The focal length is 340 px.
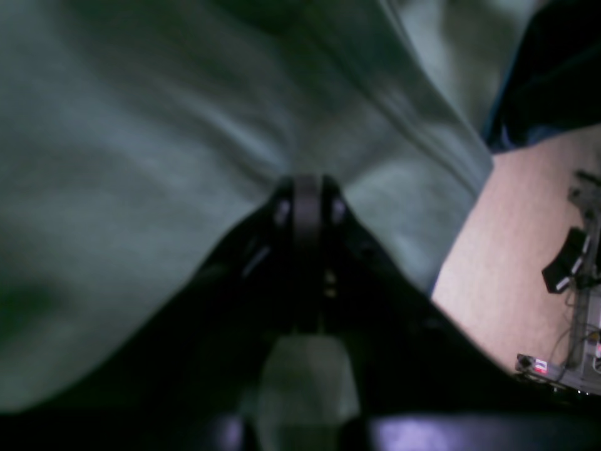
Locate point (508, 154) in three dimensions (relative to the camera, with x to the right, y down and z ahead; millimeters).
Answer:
(879, -301, 1423)

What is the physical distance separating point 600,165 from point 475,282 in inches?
45.75

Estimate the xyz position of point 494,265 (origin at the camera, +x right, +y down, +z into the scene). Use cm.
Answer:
(76.8, 15.8, 133.0)

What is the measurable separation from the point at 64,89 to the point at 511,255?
5.180ft

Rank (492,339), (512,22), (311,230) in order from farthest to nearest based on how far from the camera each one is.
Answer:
(492,339), (512,22), (311,230)

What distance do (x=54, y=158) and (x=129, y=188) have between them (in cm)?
2.7

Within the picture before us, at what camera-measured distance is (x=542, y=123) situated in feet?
2.41

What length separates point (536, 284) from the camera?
4.705 ft

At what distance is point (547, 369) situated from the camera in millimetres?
1376

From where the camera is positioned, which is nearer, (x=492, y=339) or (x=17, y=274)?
(x=17, y=274)

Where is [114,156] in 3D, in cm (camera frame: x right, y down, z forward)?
(-7.2, -2.7, 13.3)

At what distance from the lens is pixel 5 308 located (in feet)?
0.38

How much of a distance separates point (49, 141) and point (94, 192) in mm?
24

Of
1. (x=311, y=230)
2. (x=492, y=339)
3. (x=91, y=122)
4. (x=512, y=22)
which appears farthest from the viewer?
(x=492, y=339)

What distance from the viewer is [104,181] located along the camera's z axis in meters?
0.13

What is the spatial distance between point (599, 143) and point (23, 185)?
2.39 metres

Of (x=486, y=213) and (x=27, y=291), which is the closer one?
(x=27, y=291)

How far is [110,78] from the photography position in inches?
5.22

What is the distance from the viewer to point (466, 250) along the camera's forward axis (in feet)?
4.16

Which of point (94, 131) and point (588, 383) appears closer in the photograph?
point (94, 131)

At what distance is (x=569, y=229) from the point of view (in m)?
1.57

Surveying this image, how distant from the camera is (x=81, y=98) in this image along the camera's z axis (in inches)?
5.12

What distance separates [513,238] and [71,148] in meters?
1.59
